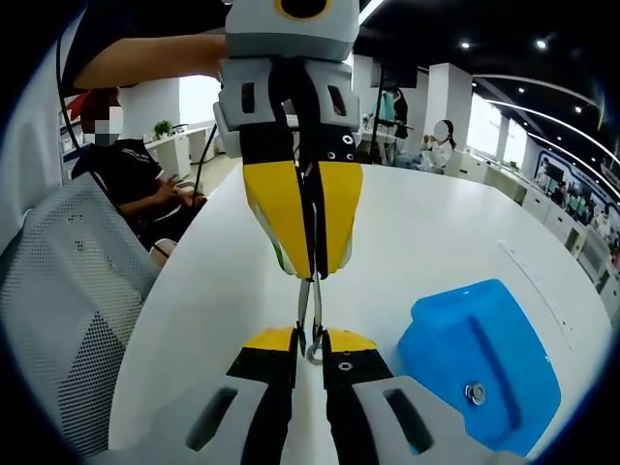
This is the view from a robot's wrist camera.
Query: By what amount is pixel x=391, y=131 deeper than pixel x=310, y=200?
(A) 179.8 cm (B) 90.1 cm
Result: A
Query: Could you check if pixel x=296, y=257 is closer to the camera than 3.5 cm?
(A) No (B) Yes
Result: A
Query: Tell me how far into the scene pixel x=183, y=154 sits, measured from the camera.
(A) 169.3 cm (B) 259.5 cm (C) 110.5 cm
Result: B
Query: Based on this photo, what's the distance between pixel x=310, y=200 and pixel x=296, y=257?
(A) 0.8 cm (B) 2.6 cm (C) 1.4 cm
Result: B
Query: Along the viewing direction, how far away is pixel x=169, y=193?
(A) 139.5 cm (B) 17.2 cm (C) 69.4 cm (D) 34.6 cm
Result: C
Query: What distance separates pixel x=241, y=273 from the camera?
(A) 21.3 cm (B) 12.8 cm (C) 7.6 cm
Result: A
